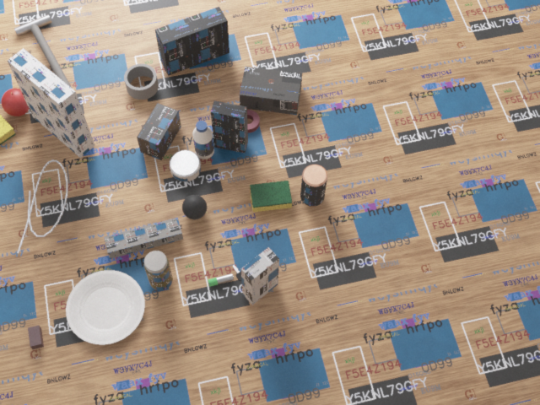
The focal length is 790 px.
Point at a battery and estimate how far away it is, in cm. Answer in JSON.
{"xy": [220, 279], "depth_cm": 202.9}
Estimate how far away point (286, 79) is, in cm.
226.2
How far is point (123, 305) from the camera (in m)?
2.010
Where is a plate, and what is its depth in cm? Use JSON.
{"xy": [105, 307], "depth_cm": 200.6}
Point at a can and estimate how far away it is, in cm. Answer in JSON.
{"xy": [313, 185], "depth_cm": 204.2}
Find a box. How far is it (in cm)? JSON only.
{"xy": [143, 238], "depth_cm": 205.7}
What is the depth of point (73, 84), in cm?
232.6
